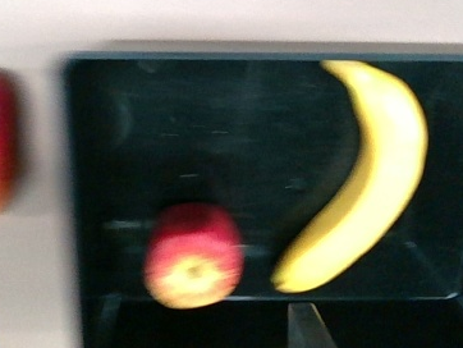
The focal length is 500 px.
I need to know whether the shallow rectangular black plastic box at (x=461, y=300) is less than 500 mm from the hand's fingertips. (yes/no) Yes
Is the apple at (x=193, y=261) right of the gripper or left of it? right
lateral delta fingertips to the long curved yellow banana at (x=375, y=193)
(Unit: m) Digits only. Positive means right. +0.154
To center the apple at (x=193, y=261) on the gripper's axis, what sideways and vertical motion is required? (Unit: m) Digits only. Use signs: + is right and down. +0.022, +0.045
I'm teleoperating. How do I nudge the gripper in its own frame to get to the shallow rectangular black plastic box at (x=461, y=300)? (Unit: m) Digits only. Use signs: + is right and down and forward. +0.247, +0.101, +0.238
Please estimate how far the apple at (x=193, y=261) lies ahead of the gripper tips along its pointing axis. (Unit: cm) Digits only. 17.6
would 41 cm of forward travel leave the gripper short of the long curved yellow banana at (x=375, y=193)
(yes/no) No
